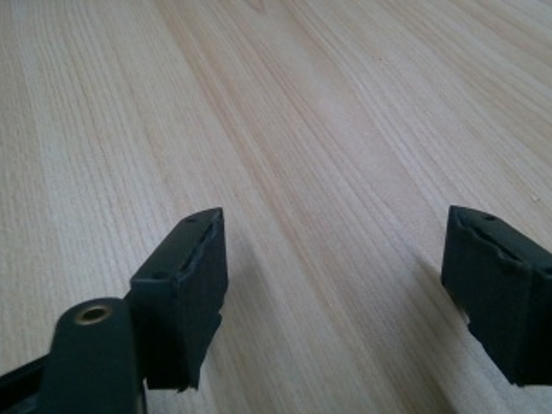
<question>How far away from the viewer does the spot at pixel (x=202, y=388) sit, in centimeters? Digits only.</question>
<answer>9.3</answer>
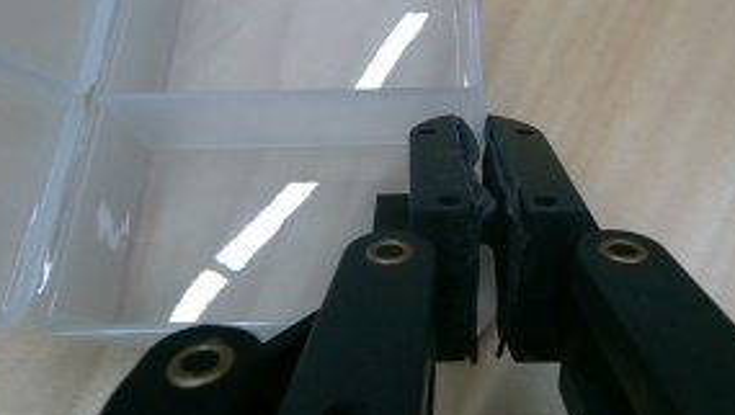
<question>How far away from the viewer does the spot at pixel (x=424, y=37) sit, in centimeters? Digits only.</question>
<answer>12.1</answer>
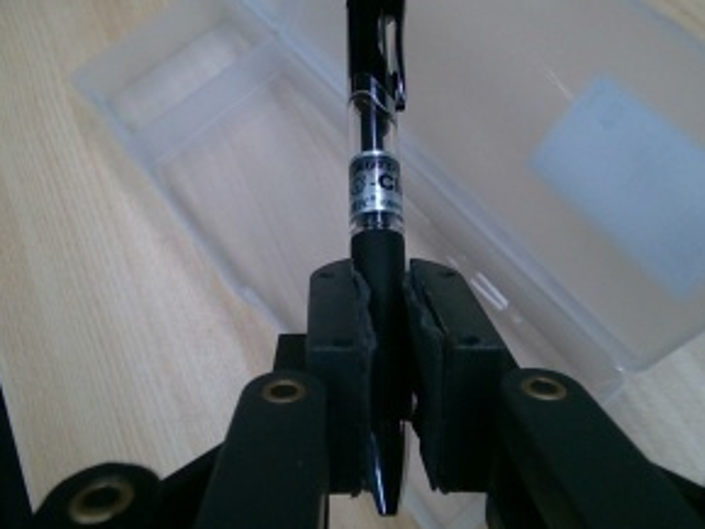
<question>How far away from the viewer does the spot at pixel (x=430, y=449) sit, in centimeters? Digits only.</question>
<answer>8.4</answer>
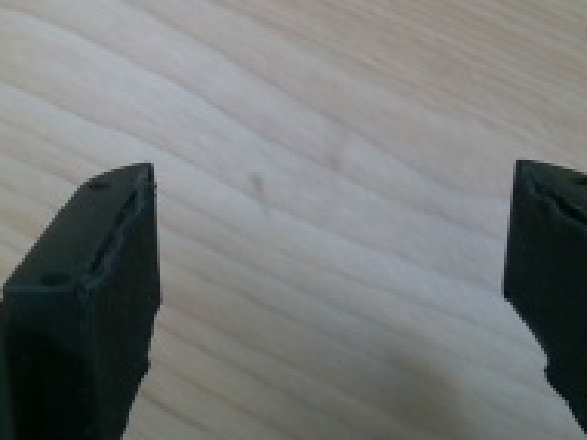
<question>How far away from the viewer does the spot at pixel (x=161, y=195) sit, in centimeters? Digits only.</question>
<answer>14.2</answer>
